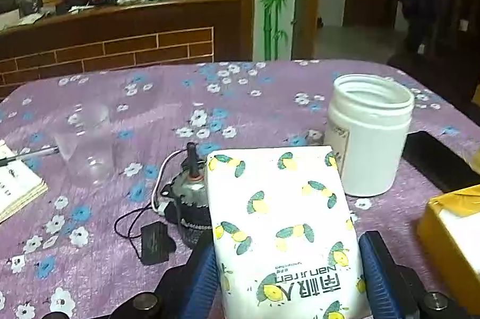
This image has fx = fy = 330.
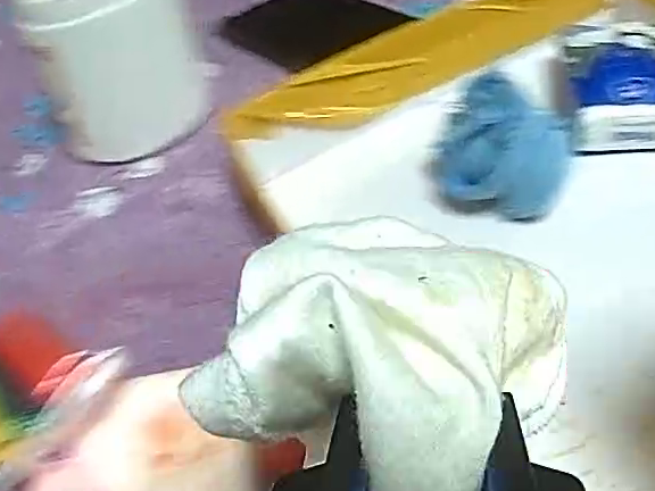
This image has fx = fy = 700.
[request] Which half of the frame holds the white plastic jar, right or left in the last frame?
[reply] Left.
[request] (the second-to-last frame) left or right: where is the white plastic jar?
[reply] Right.
